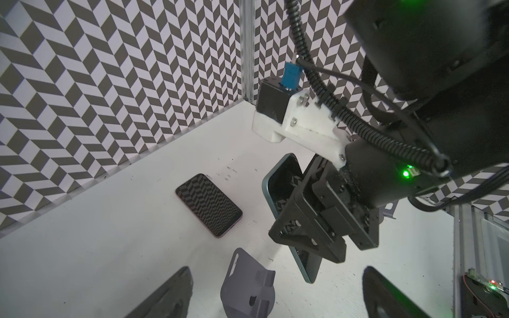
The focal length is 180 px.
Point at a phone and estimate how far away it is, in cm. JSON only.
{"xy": [216, 211], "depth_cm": 37.2}
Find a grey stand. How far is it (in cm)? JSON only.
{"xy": [248, 294], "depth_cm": 22.9}
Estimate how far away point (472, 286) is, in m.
0.338
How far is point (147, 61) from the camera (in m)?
0.381
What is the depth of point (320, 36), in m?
0.460
